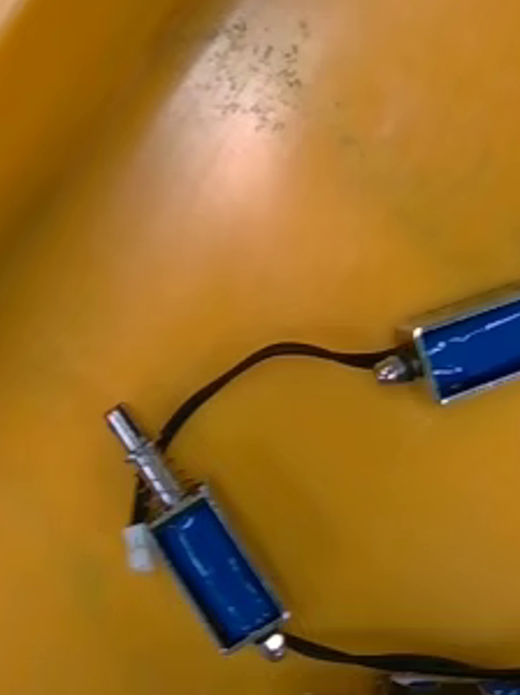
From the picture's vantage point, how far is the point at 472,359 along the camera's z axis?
0.178m

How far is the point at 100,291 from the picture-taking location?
0.189 m

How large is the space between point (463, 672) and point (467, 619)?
0.037ft

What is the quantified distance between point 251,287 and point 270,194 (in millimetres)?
19

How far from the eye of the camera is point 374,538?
0.195 meters

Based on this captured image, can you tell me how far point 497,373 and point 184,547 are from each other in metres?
0.069

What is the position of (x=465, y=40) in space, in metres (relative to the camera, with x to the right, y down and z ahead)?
(0.041, -0.062, 0.184)

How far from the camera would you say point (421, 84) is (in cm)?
18.5

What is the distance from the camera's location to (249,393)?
0.191 meters

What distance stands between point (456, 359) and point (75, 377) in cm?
7.7

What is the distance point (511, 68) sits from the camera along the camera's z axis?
185 mm

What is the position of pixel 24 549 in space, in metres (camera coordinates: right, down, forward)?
(-0.050, 0.043, 0.195)

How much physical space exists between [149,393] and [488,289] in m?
0.073

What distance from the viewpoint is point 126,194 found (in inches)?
7.35

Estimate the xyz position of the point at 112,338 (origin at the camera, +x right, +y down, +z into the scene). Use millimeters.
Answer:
(-31, -2, 190)

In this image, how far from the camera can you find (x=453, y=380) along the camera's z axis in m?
0.179

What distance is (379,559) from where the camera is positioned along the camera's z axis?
195mm

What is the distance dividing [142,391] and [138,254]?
29 millimetres
